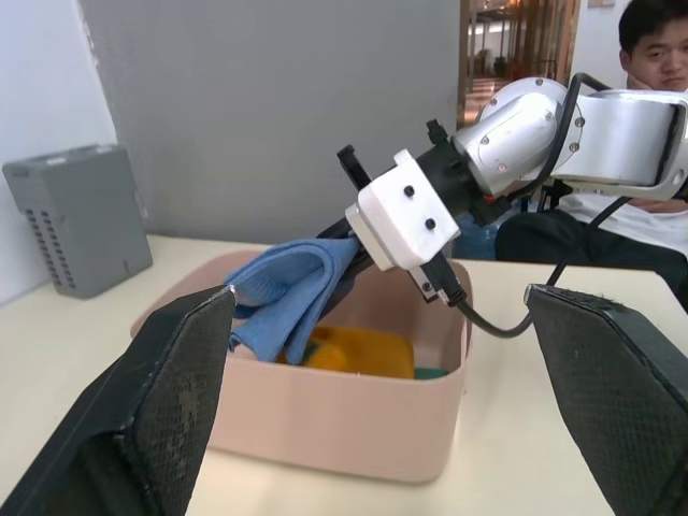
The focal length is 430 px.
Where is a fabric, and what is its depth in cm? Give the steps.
Location: (285, 287)
Edge pixels: (242, 267), (322, 308)
Size in pixels = √((322 − 242)² + (308 − 267)²) = 90 px
Real size ≈ 6.0 cm
Depth = focal length × real size ÷ size in pixels = 430 × 6.0 ÷ 90 = 28.7 cm
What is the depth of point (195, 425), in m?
0.075
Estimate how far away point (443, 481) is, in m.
0.277
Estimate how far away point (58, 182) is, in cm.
51.7
